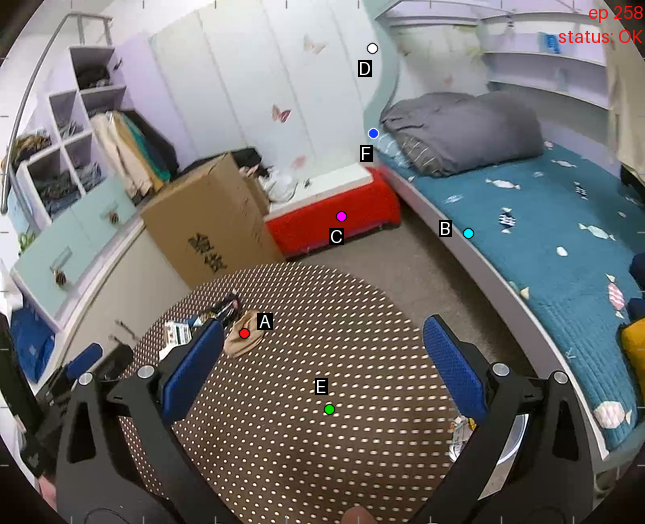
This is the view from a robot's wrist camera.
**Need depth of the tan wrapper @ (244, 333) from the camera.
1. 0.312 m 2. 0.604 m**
1

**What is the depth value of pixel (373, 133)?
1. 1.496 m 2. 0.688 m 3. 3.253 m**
1

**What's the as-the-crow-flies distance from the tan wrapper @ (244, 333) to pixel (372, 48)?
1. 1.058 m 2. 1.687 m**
2

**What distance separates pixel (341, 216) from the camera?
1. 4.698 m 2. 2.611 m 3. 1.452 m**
3

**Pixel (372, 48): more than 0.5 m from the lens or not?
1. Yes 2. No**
1

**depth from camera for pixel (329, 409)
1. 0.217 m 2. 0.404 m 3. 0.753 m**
1

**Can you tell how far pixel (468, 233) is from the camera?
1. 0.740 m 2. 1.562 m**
1

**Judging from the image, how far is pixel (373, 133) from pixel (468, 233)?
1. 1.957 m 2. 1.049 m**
2

